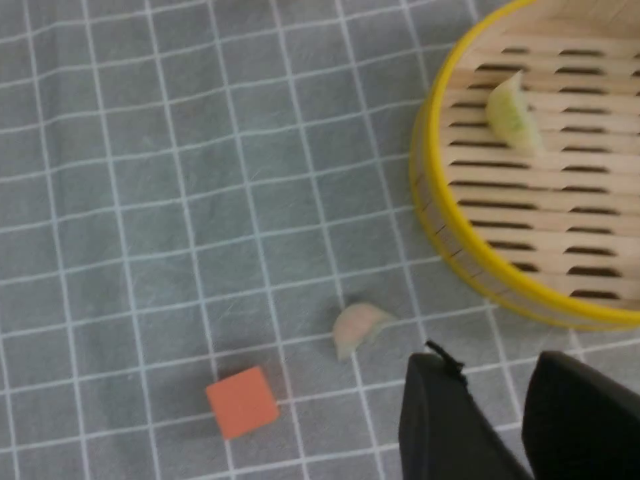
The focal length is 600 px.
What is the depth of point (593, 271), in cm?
38.3
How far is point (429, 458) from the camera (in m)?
0.09
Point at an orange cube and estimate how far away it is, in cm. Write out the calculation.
Position in the image: (245, 407)
Opposite edges: (214, 414), (270, 391)
Apparent span = √((270 - 214)² + (414 - 391)²) = 61 px
Physical span ≈ 3.8 cm
Distance from the camera = focal length · physical span / apparent span = 600 · 3.8 / 61 = 37.4 cm
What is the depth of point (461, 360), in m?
0.40
